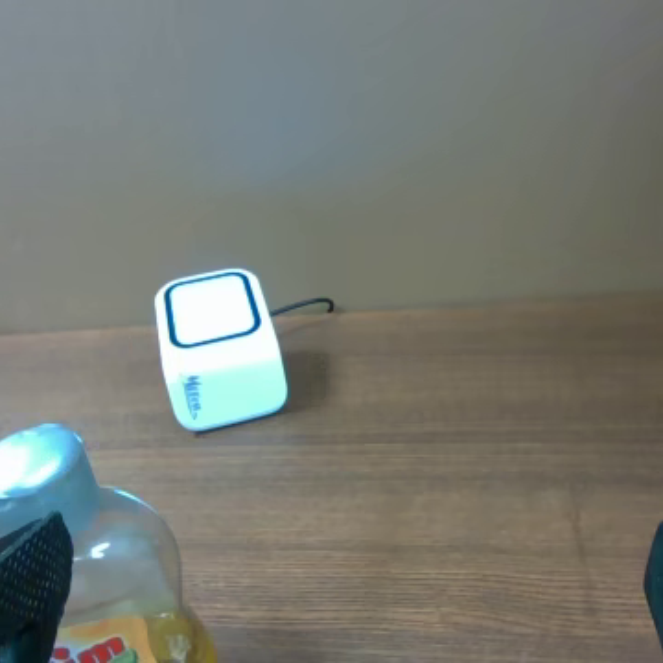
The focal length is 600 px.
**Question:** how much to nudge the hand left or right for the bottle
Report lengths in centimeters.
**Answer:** left: 6.0

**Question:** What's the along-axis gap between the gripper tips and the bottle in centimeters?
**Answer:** 3.7

